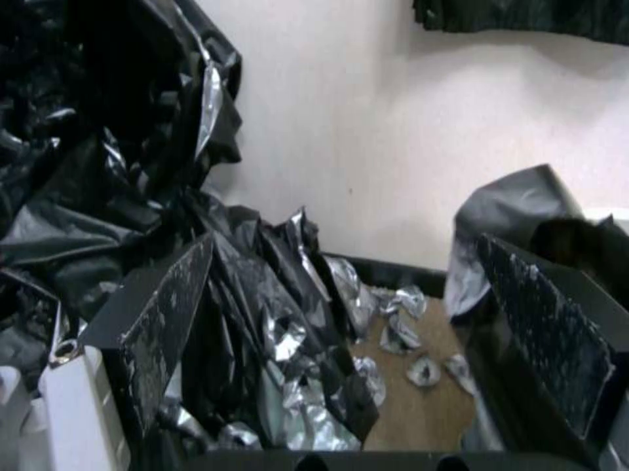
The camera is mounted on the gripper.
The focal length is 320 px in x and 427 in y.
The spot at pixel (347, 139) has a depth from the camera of 53 cm.
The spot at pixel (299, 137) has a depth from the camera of 54 cm.
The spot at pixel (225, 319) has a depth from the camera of 38 cm.
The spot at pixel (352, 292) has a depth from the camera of 55 cm.
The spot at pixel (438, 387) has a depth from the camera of 54 cm.
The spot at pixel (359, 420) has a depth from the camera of 41 cm.
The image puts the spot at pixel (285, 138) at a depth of 55 cm.
